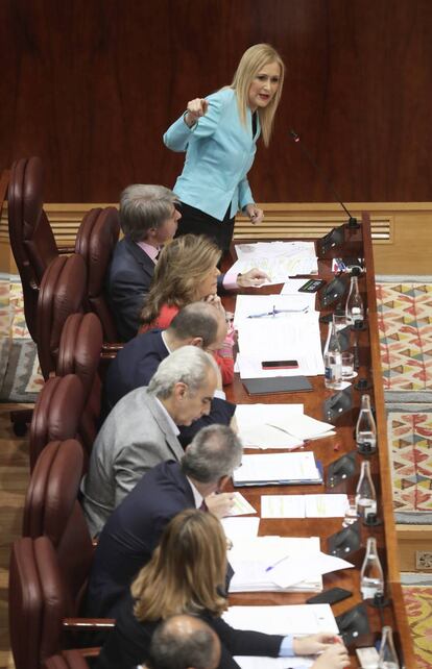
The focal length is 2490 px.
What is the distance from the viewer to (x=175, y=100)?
1346 cm

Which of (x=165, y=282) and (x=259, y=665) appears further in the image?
(x=165, y=282)

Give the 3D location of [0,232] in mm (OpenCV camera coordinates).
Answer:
(-916, -433, 10570)

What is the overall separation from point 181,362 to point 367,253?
319cm

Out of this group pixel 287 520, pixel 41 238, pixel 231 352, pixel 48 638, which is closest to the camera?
pixel 48 638

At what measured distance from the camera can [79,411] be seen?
708cm

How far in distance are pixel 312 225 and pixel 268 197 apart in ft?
0.97

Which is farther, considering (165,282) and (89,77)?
(89,77)

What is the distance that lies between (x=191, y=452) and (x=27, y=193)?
348 centimetres

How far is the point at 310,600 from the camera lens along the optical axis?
6.14 m

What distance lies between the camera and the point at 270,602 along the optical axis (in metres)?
6.18

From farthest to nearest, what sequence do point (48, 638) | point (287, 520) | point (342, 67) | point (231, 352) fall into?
point (342, 67) → point (231, 352) → point (287, 520) → point (48, 638)

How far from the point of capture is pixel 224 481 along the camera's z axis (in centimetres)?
659

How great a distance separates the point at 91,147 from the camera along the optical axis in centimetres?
1366

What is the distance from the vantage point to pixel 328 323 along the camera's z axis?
30.3ft

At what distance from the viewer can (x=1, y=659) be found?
26.1 ft

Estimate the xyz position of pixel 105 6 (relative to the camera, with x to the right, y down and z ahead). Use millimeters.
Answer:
(-581, -1732, 13117)

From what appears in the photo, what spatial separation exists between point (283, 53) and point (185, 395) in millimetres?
6588

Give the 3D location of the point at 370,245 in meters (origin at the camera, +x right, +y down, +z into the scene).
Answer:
(0.64, -0.37, 10.27)

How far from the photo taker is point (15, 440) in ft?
35.1

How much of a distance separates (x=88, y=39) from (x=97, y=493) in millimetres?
6487

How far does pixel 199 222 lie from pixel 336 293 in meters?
1.19
